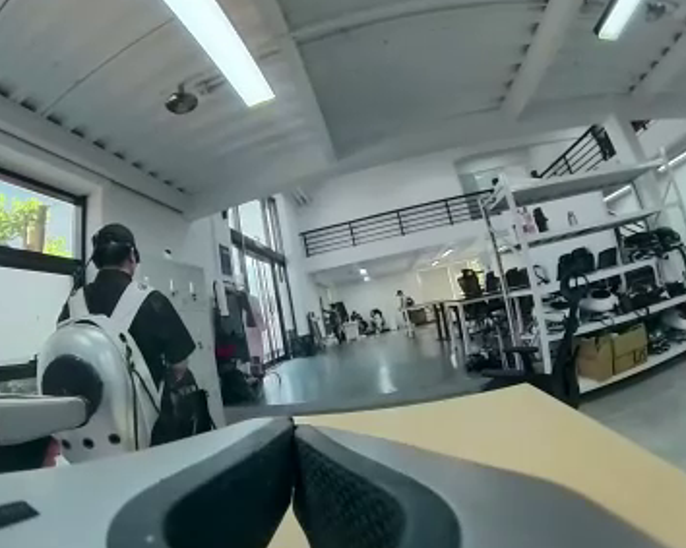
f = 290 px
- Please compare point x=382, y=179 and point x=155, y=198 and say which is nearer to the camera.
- point x=155, y=198
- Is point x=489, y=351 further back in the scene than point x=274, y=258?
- no
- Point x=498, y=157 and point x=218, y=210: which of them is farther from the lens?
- point x=498, y=157
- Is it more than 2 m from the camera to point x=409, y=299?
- yes
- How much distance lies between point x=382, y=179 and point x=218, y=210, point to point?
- about 2.90 m
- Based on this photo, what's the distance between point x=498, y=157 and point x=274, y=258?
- about 4.29 m
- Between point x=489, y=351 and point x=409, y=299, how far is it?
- about 2.42 m
